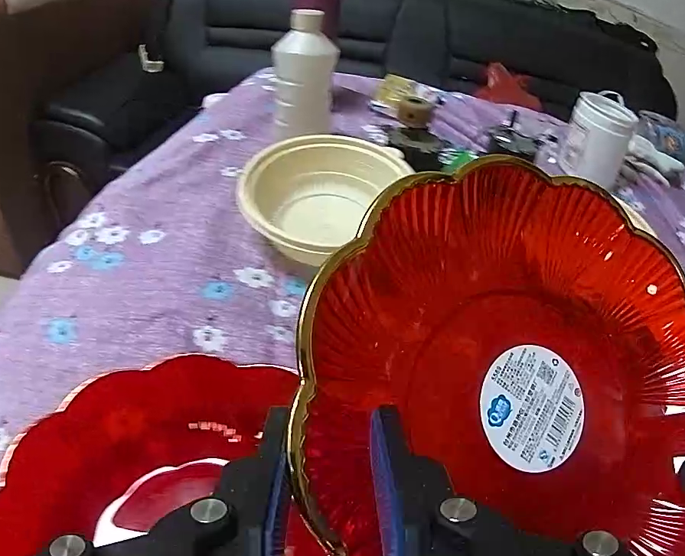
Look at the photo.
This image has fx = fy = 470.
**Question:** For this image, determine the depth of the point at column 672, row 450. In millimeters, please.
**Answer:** 137 millimeters

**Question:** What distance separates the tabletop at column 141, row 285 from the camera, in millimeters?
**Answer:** 318 millimeters

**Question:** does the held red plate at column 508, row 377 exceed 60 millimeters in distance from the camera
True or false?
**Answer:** True

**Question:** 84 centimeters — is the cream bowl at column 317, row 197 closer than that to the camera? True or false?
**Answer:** True

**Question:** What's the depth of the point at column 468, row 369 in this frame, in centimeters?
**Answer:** 14.4 centimeters

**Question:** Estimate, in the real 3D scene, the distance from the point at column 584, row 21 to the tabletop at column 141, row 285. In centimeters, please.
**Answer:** 171.2 centimeters

